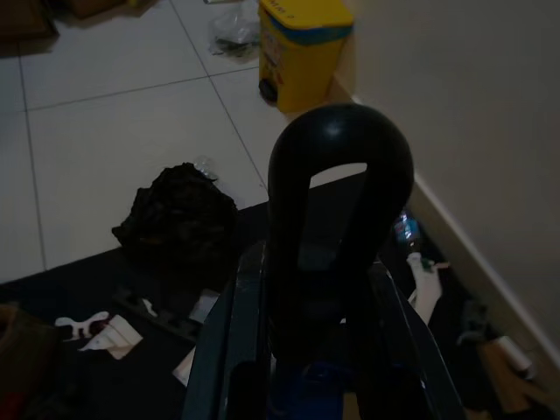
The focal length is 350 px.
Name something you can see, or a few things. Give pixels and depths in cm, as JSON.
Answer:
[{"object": "yellow bin", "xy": [303, 45], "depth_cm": 84.1}]

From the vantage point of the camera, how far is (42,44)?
1.040 m

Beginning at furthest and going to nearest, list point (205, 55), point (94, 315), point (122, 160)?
point (205, 55) > point (122, 160) > point (94, 315)

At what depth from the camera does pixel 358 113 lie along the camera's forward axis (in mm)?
66

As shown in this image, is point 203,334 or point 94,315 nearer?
point 203,334

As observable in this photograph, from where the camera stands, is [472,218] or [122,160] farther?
[122,160]

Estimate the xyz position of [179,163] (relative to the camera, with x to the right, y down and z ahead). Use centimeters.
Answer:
(-25.5, -12.1, 87.5)

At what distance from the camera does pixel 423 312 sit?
680mm

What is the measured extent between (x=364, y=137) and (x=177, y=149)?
88.8cm

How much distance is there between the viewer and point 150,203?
2.171 feet

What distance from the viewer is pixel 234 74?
1.077 meters

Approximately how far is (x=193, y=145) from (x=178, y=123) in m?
0.089

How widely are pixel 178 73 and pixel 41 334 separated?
791 millimetres

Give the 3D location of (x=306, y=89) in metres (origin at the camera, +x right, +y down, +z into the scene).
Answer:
(0.071, -0.340, 0.972)

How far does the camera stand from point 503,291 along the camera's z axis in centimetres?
69.7

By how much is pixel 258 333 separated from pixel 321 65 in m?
0.958

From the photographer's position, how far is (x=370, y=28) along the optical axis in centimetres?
83.2

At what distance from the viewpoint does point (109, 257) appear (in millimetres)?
725
